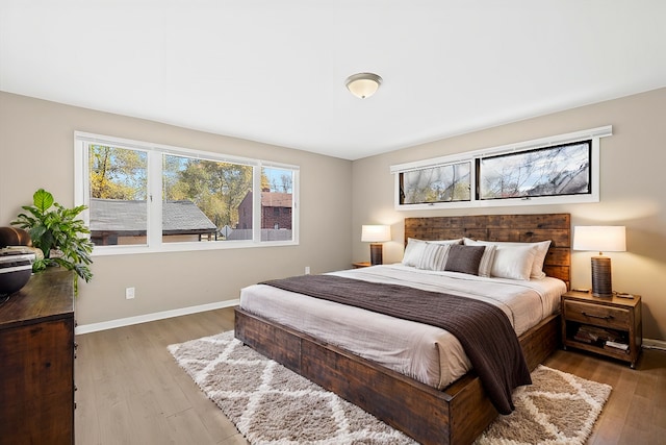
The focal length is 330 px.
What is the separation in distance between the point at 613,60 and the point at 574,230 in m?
1.49

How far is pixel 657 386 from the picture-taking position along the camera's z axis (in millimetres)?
2311

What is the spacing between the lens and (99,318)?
3.47 meters

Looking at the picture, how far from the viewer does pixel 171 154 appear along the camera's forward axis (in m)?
4.01

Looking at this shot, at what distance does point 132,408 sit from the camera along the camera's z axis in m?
2.08

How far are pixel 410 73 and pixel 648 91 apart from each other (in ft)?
7.47

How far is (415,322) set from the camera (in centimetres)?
193

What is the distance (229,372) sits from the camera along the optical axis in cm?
252

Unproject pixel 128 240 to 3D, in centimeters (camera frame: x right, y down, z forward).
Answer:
(-234, 20, 373)

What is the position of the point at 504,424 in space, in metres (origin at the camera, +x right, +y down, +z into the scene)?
(0.98, 1.15, 1.86)

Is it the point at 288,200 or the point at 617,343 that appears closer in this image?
the point at 617,343

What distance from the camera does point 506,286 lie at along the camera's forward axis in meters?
2.91

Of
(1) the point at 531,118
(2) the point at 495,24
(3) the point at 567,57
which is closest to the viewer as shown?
(2) the point at 495,24

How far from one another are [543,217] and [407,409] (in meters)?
2.87

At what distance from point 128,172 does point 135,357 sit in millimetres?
2070

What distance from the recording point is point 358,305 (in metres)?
2.29

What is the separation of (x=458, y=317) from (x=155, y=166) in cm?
366

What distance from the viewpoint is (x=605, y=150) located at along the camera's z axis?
3225 mm

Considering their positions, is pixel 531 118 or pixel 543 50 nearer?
pixel 543 50

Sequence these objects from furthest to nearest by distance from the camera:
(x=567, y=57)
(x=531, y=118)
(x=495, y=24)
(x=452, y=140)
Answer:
(x=452, y=140) → (x=531, y=118) → (x=567, y=57) → (x=495, y=24)

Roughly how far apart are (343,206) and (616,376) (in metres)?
4.17

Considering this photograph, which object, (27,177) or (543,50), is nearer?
(543,50)

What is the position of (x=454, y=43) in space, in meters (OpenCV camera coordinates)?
(0.84, -1.23, 2.25)
